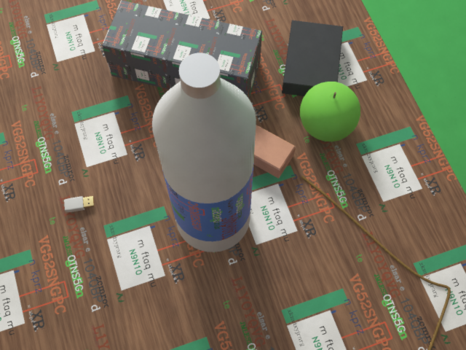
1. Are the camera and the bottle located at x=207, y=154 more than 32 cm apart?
yes
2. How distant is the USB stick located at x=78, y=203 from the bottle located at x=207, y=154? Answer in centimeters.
29.2 cm
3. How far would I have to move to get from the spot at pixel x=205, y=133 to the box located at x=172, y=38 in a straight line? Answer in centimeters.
30.8 cm
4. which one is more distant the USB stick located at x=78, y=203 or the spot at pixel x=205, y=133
the USB stick located at x=78, y=203
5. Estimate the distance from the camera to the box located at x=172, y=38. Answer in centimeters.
76.7 cm
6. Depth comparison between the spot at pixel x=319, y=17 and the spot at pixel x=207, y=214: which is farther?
the spot at pixel x=319, y=17
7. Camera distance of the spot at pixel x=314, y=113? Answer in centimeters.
73.7 cm
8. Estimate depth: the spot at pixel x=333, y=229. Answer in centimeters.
74.0 cm
